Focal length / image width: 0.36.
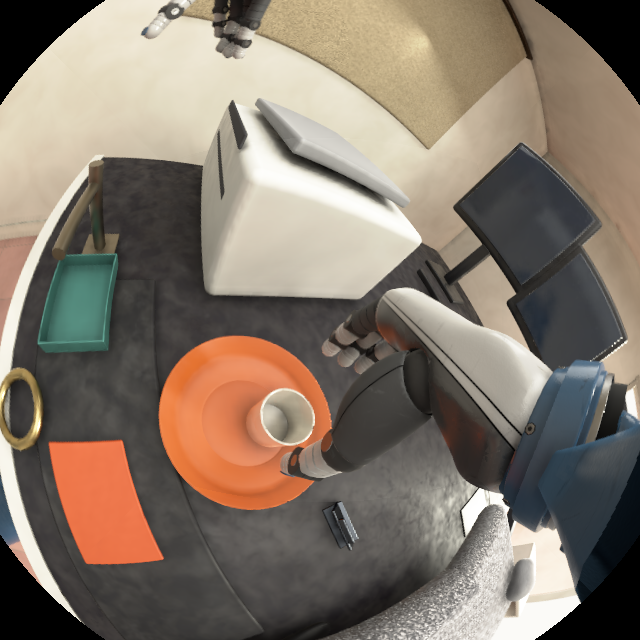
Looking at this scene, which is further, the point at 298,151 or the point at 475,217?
the point at 475,217

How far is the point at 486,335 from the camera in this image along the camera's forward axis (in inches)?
2.93

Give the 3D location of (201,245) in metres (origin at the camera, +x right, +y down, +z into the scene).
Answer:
(-0.285, -0.179, 0.489)

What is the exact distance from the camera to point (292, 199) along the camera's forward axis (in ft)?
0.99

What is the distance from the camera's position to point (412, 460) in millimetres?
490

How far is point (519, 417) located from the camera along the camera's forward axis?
4.9cm

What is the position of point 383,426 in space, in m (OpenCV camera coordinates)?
(0.029, 0.049, 0.097)

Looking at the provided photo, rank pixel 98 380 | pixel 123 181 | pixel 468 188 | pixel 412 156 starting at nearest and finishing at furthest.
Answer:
pixel 98 380
pixel 123 181
pixel 412 156
pixel 468 188

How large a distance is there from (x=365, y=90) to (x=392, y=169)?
2.464 ft

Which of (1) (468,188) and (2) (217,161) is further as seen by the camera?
(1) (468,188)

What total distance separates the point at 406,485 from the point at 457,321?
550mm

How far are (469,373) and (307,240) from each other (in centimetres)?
36.8

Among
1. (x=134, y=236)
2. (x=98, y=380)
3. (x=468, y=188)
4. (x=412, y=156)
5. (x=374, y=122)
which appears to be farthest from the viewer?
(x=468, y=188)

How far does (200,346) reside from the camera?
12.86 inches

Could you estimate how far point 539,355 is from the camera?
88.6 centimetres

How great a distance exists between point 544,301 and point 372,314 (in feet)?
4.47

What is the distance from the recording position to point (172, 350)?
1.116 feet

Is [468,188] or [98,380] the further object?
[468,188]

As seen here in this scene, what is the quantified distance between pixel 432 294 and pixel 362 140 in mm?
1150

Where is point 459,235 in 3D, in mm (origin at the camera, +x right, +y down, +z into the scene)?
(1995, -1208, 2756)

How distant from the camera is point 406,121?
1.12 m

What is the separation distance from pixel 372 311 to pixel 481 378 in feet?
0.40

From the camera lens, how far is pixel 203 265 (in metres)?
0.43
